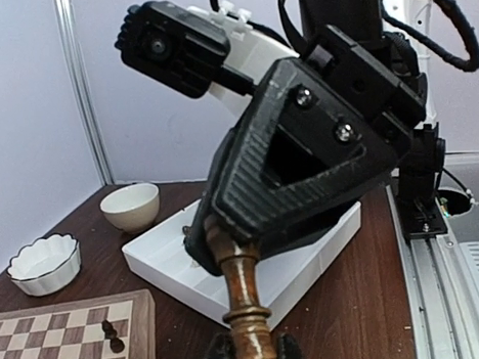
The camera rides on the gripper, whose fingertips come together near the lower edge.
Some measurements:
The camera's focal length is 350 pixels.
Shift needed to aim at the chessboard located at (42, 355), excluding any forward motion? Round it.
Answer: 25 centimeters to the left, 25 centimeters down
Advance the TCP 30 centimeters along its approach direction: would it remain short of the white tray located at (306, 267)?
Answer: nope
Am I to the right of the white tray, meaning I should slide left?
Answer: nope
how far is the chessboard in front of gripper along the direction its pointing
Round it.
Answer: roughly 14 centimeters
